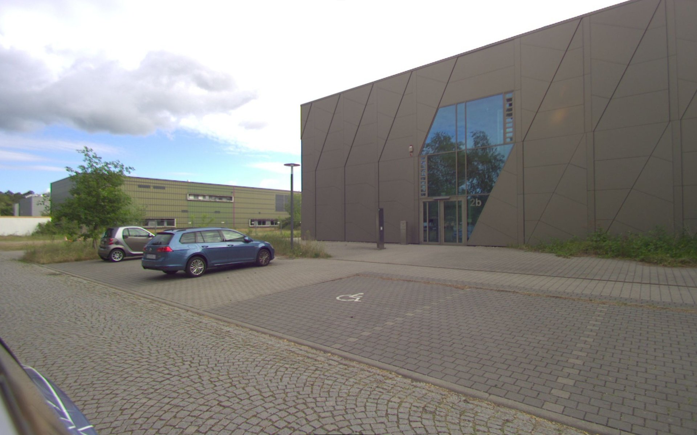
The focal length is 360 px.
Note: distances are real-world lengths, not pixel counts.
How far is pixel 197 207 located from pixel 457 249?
70.3 metres

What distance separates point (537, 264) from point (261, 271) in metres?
8.74

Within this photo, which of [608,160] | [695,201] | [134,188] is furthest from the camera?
[134,188]

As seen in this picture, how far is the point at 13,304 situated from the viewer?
7.16 meters

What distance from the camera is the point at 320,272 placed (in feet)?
36.3

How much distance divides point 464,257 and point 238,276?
8.21m

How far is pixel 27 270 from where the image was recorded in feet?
44.7

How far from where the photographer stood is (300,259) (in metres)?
15.2

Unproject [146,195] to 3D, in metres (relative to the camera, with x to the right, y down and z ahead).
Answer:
(-37.55, -3.94, 69.24)

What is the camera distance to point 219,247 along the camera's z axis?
11.6 meters

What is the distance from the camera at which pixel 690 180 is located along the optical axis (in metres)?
13.3

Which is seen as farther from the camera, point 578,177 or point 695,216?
point 578,177

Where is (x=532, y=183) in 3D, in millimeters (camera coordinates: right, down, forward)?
(8720, -1446, 16725)

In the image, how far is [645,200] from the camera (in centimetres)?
1408

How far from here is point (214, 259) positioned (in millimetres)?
11385

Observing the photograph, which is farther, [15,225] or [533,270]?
[15,225]

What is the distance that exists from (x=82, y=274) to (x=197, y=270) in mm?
4719

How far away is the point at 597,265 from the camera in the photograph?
10730 millimetres

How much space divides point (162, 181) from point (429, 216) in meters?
65.8

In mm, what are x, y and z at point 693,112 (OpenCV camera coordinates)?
(12832, -3676, 13249)

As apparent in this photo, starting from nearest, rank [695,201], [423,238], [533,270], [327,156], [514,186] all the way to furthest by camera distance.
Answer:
[533,270] < [695,201] < [514,186] < [423,238] < [327,156]

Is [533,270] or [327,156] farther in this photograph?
[327,156]

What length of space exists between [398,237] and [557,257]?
9514 millimetres
